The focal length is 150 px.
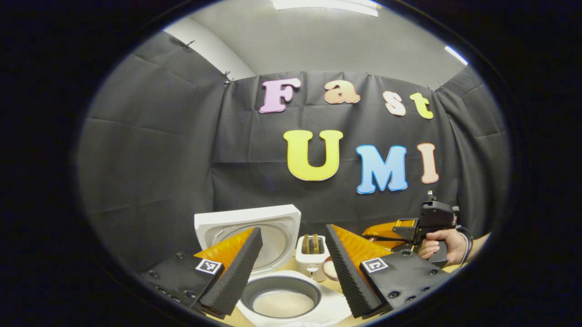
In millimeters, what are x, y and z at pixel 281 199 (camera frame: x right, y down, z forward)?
(-55, 235, 861)

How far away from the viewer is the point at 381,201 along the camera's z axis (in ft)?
2.527

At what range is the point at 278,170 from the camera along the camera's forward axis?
2.909 ft

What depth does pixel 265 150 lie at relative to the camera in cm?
91.4

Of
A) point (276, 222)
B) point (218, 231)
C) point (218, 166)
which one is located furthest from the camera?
point (218, 166)

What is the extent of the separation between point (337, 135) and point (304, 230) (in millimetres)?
711

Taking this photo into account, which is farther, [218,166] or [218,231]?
[218,166]

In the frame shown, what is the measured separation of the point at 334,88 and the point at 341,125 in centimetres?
36.5

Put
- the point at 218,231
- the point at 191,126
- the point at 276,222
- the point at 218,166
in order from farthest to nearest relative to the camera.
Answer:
the point at 218,166
the point at 191,126
the point at 276,222
the point at 218,231

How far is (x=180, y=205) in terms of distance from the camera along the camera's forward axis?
2.045 ft

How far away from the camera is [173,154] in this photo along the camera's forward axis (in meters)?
0.621

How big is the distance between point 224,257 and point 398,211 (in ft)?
3.430

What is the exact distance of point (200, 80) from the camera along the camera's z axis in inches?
29.66

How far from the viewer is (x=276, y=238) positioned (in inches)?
12.61

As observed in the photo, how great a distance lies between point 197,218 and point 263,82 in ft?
3.921

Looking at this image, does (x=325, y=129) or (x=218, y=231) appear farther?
(x=325, y=129)

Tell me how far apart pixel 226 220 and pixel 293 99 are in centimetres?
98.6

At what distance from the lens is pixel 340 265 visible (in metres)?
0.080

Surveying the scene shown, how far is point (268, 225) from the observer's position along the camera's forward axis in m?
0.296

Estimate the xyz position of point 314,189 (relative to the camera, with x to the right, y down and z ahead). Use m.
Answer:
(0.145, 0.164, 0.852)

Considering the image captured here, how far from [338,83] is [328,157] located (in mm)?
672

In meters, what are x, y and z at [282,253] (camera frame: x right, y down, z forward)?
(-0.023, 0.285, 0.343)
